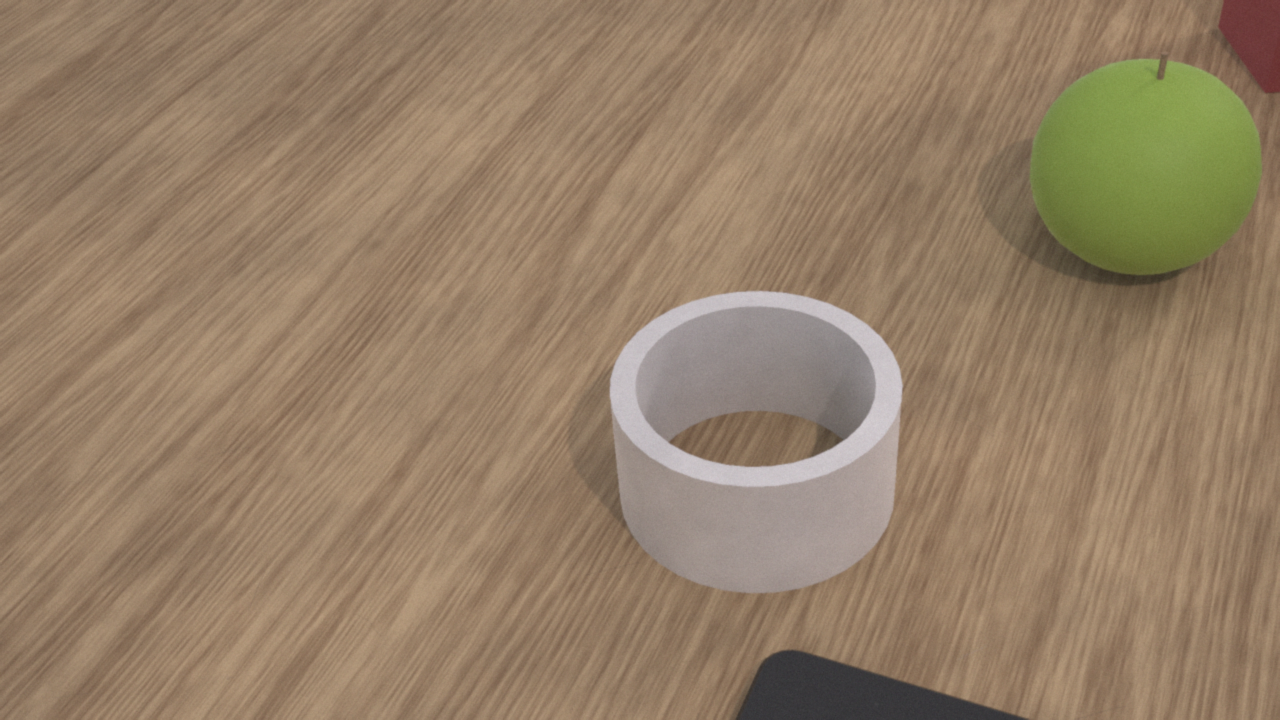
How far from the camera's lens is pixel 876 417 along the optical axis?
0.453 m

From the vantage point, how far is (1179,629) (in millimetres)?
445

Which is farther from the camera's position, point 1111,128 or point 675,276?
point 675,276

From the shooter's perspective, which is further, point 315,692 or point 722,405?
point 722,405

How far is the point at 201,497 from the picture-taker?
0.513 m

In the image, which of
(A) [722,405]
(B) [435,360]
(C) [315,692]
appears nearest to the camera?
(C) [315,692]

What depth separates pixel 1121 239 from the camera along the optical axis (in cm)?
53.7

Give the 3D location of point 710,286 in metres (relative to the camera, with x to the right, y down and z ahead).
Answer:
(0.028, -0.029, 0.584)

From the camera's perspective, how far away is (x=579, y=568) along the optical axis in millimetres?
478

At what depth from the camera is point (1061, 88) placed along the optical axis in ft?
2.227

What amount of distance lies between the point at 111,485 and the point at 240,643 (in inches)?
3.72

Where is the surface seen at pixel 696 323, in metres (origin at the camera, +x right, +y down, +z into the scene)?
(0.019, -0.012, 0.496)

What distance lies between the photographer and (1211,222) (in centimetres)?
53.1

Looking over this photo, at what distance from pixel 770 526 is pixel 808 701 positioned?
5.3 centimetres

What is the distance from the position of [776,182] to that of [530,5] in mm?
209

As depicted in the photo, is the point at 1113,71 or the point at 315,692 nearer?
the point at 315,692

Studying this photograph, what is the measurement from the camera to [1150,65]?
0.545m

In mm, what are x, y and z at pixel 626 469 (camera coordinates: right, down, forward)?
(-4, 35, 467)

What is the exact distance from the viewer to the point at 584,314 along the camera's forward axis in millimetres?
576

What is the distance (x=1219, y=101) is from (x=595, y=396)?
0.248 m

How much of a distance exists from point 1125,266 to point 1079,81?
2.83 inches

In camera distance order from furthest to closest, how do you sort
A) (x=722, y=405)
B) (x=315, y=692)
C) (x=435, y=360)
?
(x=435, y=360)
(x=722, y=405)
(x=315, y=692)
